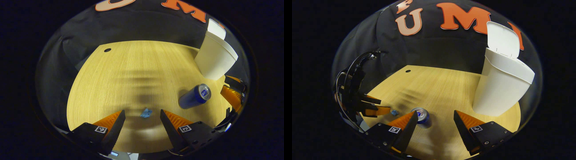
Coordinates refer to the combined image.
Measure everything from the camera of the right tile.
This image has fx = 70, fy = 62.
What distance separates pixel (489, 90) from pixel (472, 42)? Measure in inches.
Just about 14.2 inches.
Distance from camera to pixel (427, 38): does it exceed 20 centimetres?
Yes
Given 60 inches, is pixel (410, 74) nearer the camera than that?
Yes
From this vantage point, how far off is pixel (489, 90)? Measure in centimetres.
The camera is 17.8 centimetres from pixel (489, 90).
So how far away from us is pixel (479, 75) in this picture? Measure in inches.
The depth is 20.6 inches.
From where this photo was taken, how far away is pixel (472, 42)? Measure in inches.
Maybe 13.3 inches.
